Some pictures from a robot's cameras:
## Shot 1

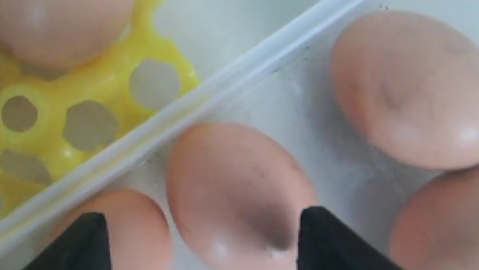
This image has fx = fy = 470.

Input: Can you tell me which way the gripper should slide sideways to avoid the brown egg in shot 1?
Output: Left.
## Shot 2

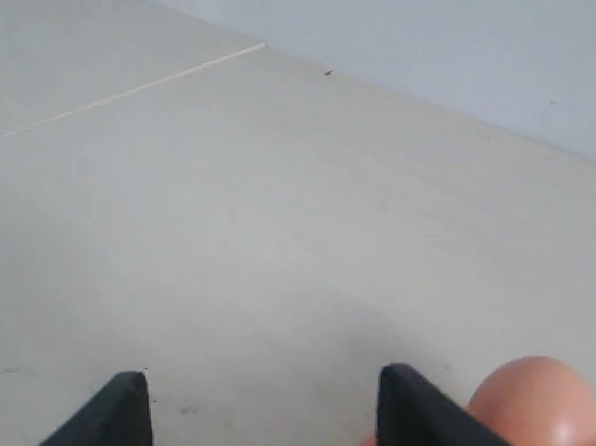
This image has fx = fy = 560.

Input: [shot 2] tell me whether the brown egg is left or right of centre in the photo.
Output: Right.
